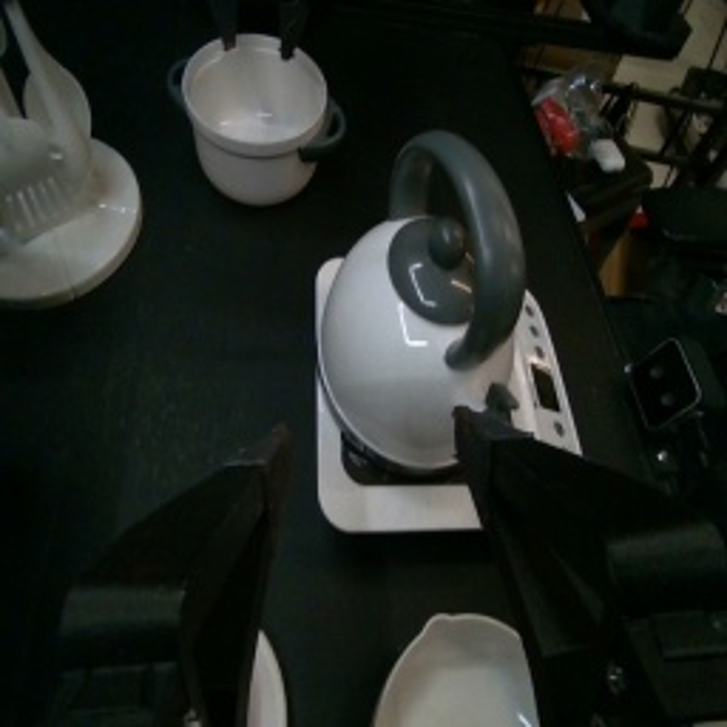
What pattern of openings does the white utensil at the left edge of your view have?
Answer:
It has a row of narrow parallel slots.
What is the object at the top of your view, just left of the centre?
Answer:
It is a white cooking pot with two dark side handles.
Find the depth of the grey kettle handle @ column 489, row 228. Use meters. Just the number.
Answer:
0.190
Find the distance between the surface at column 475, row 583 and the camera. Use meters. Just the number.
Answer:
0.276
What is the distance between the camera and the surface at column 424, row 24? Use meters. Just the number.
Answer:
0.554
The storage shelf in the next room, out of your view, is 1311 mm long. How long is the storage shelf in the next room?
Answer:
1311 mm
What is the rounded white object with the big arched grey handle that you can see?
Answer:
It is a kettle.
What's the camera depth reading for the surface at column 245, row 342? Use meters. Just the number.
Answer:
0.324
